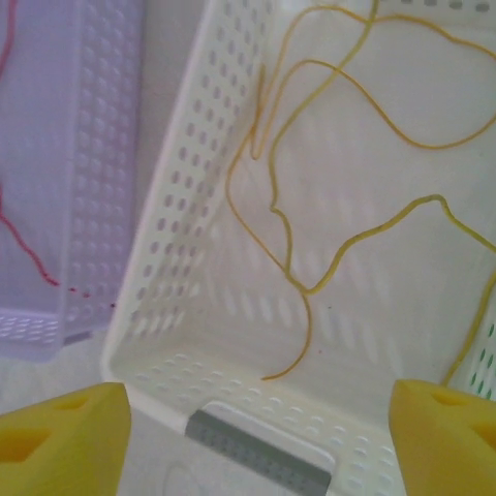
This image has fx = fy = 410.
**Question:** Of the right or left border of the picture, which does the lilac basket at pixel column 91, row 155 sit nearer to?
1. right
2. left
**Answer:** 2

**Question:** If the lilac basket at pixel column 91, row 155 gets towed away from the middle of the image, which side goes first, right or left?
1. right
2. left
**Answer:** 2

